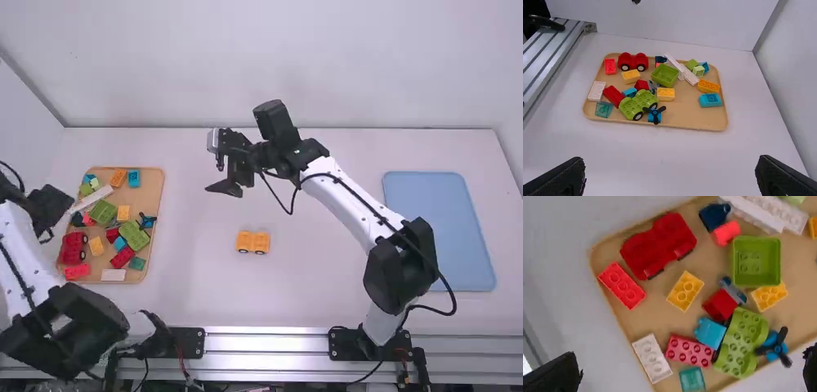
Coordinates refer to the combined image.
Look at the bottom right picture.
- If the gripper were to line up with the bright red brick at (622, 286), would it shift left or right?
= left
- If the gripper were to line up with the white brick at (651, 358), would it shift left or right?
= left
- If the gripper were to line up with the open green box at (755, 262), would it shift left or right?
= right
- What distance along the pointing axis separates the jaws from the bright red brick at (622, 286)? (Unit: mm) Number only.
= 208
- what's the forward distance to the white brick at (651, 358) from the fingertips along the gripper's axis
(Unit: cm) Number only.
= 16.9
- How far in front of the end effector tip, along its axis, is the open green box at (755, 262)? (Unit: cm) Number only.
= 22.9
